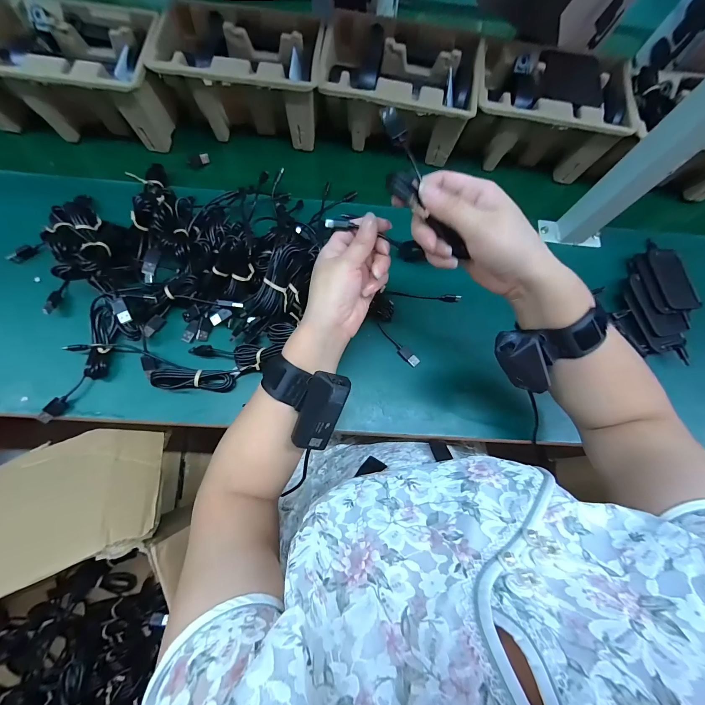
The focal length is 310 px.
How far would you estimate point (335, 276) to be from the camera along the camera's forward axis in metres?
0.27

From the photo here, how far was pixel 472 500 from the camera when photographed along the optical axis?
22.6 centimetres

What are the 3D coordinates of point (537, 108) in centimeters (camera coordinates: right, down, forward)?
(25.8, -34.0, 43.3)

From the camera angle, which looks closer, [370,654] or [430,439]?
[370,654]

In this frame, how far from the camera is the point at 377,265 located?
0.28m

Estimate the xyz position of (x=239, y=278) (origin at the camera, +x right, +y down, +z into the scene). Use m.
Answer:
(-0.141, -0.092, 0.388)

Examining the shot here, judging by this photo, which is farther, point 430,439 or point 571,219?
point 571,219

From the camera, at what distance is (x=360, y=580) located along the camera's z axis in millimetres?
184

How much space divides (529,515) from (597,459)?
14.6cm

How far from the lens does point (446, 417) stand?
1.339 feet

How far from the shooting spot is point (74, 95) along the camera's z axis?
43.4cm

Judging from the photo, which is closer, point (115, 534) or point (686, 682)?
point (686, 682)

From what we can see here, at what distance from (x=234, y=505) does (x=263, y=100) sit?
0.54m

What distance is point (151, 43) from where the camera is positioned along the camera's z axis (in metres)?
0.41

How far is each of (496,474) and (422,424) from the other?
0.15 meters

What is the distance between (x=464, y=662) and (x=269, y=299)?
1.114 feet

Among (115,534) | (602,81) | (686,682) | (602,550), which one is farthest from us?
(602,81)

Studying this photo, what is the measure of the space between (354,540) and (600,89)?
671 millimetres

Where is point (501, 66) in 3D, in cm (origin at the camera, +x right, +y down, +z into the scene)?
(23.0, -44.0, 47.7)

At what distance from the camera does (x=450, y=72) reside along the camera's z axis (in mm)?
451

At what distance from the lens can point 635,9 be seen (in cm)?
80.5

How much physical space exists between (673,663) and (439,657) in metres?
0.10

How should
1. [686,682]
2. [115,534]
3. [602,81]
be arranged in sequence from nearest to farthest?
[686,682], [115,534], [602,81]
